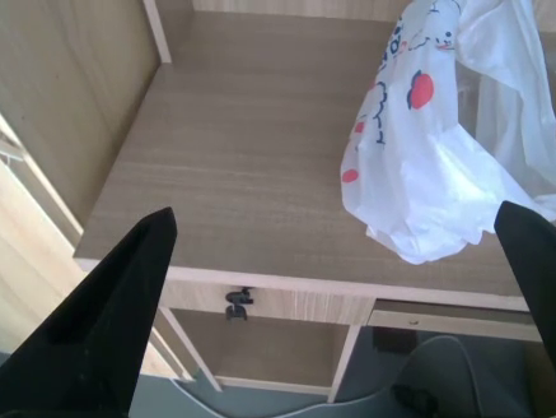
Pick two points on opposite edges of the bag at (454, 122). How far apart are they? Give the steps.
Real size ≈ 23.6 cm
Edges: (345, 150), (551, 99)
Size in pixels = sqrt((551 - 345)^2 + (150 - 99)^2) = 212 px
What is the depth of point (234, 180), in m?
0.491
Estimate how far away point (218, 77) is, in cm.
59.7
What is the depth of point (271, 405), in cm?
104.2
